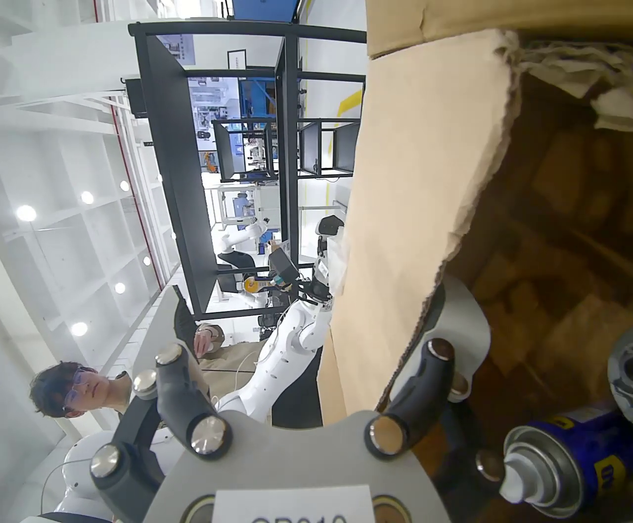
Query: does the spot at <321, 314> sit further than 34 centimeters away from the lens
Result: yes
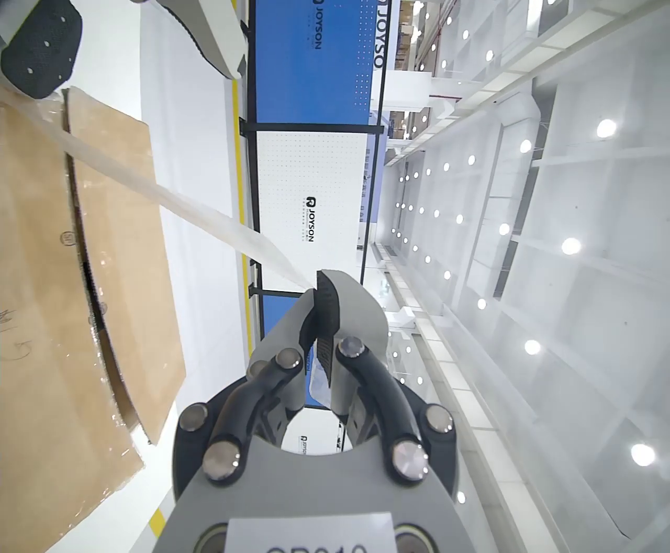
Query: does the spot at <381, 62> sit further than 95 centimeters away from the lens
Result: yes
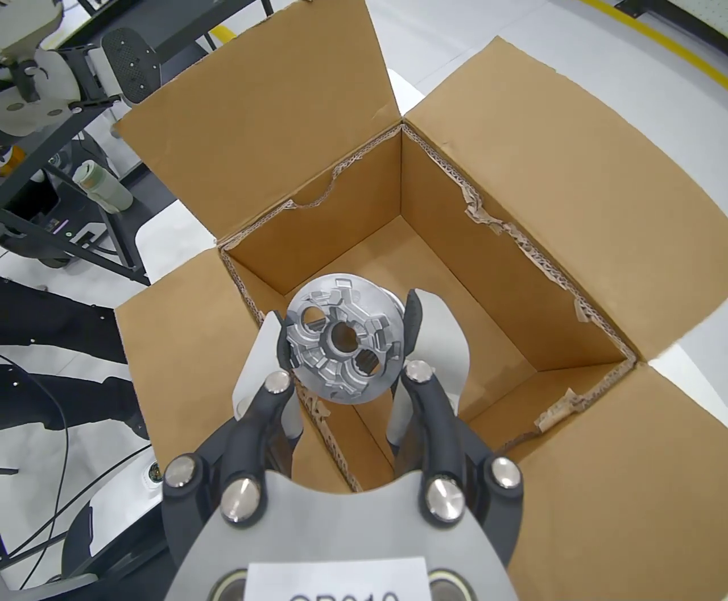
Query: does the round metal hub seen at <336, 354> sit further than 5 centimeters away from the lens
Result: yes
